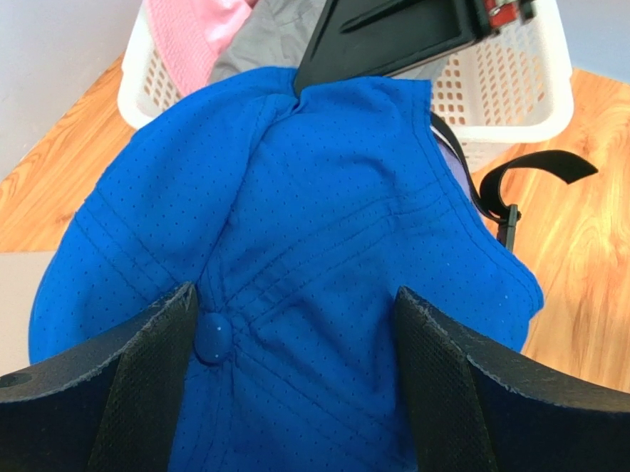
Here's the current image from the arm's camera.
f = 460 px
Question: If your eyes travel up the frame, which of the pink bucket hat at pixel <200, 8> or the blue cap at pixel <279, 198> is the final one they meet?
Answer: the pink bucket hat

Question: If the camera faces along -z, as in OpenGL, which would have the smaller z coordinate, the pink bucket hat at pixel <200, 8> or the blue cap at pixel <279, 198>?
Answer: the pink bucket hat

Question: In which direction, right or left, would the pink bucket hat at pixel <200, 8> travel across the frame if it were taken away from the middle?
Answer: left

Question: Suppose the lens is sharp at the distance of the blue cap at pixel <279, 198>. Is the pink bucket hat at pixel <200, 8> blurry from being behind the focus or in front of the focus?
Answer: behind the focus

